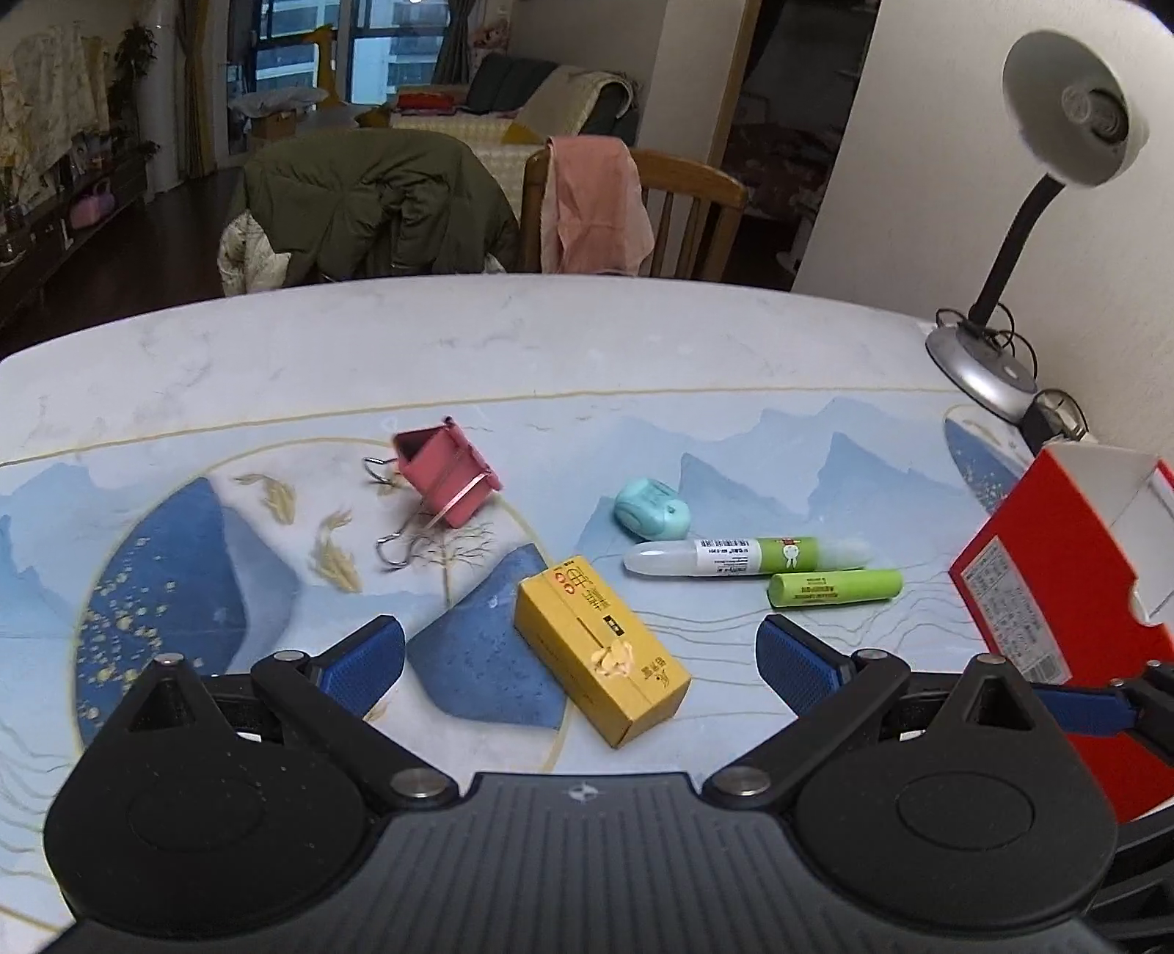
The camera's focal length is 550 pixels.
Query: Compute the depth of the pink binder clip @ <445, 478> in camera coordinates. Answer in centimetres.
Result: 24 cm.
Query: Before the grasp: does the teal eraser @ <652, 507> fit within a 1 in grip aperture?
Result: No.
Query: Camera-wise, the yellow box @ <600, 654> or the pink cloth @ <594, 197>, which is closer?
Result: The yellow box.
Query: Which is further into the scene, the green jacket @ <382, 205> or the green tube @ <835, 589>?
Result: The green jacket.
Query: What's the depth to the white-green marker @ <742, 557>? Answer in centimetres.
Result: 26 cm.
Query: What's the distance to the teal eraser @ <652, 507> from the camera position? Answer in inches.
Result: 11 in.
